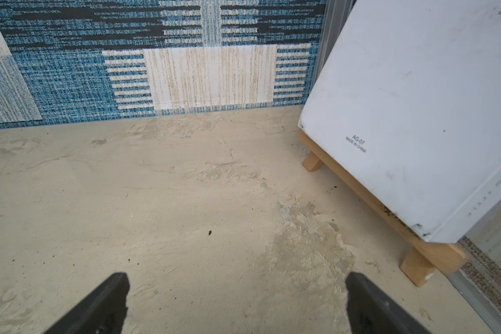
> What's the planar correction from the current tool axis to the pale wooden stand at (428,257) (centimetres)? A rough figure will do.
Right: 15 cm / down: 6 cm
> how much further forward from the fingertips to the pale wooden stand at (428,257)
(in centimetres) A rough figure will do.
About 6 cm
